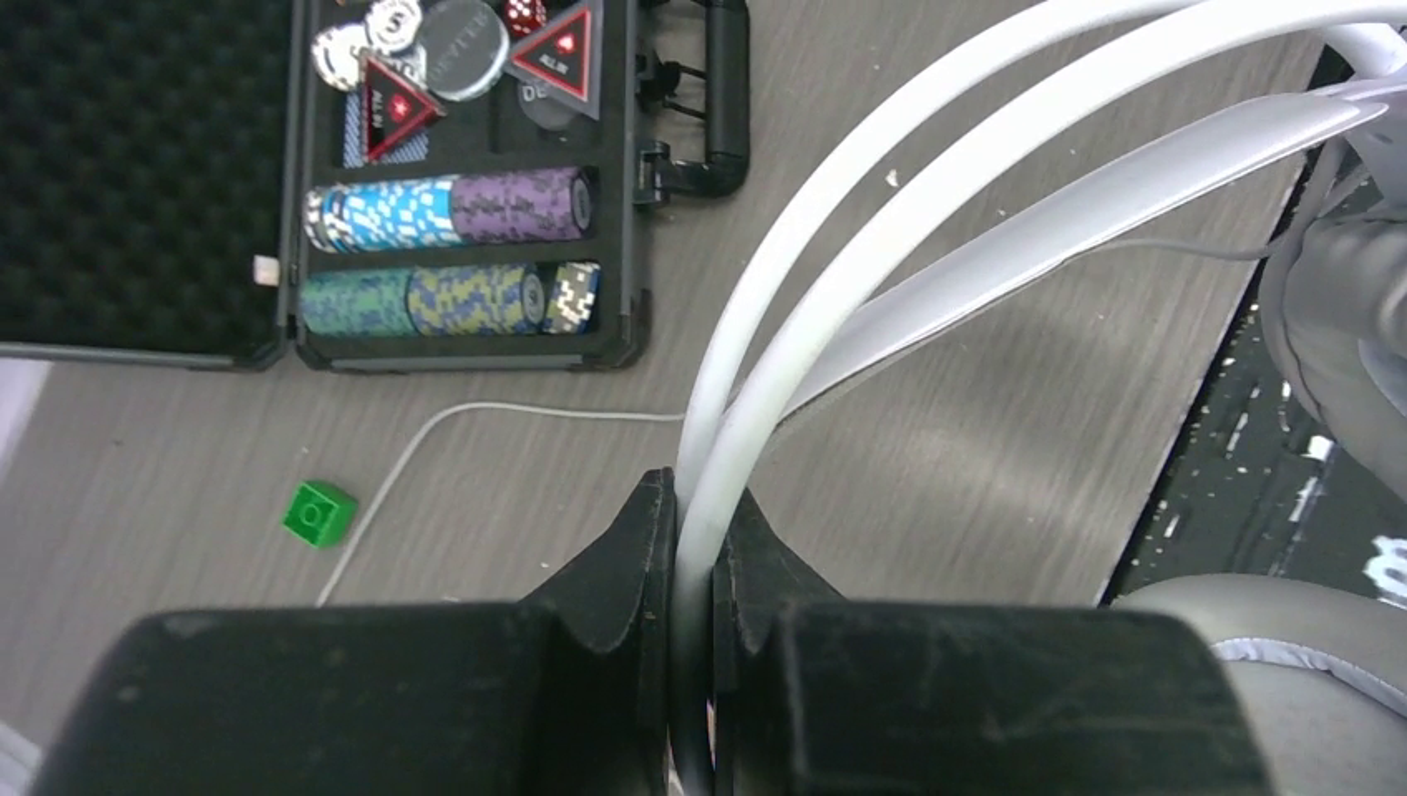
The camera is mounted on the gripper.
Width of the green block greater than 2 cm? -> Yes.
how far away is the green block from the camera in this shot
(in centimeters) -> 45.0 cm.
